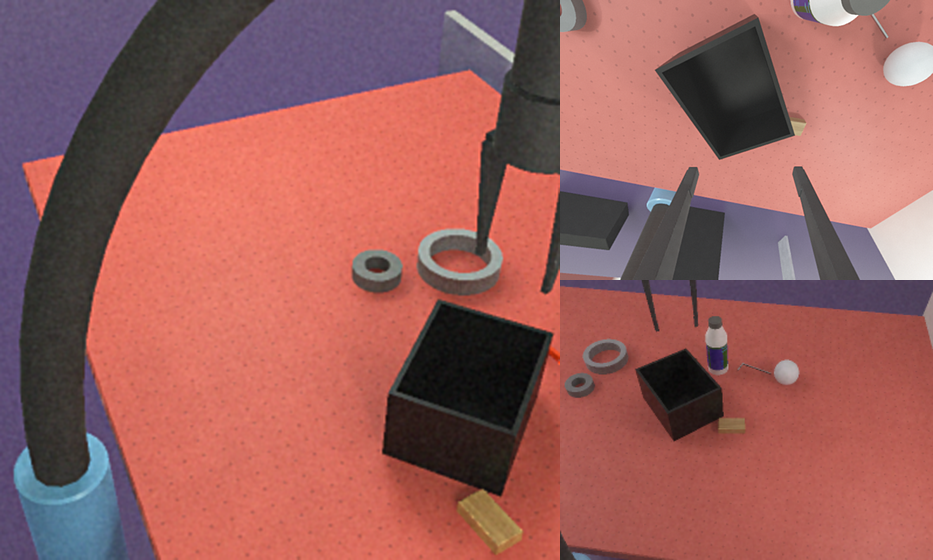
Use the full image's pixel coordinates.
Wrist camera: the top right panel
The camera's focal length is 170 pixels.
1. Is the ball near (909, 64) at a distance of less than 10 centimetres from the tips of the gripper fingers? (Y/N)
N
